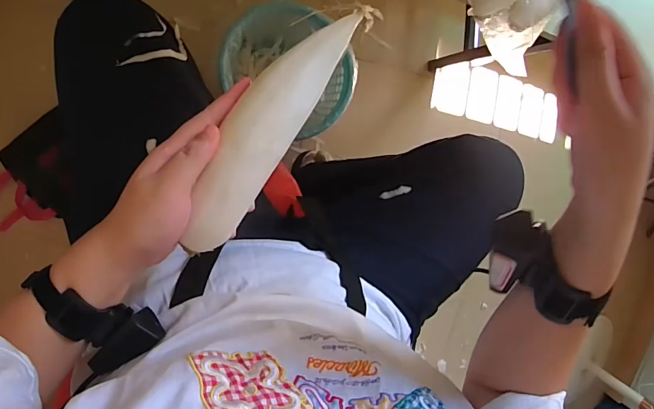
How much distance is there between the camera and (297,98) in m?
0.295

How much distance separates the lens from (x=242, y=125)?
287 mm

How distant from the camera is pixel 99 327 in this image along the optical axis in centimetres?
30.2

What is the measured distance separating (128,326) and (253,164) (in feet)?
0.528

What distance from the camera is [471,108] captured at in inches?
47.39

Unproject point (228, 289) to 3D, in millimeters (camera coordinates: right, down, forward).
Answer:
(-82, 74, 361)

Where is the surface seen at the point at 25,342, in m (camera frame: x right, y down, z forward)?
(-0.216, 0.112, 0.256)

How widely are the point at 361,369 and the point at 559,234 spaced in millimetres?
163

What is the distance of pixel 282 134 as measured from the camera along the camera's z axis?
0.298 meters

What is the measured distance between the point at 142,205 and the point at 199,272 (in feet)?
0.390

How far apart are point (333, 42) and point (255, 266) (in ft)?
0.664

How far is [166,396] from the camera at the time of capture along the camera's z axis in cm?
21.2

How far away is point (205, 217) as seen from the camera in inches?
11.68

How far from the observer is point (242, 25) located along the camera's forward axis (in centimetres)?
74.4

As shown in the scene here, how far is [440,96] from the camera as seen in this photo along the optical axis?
1174mm

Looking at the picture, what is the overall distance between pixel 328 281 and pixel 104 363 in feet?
0.686

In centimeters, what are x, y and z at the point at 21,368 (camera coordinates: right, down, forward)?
(-20.0, 12.2, 23.0)
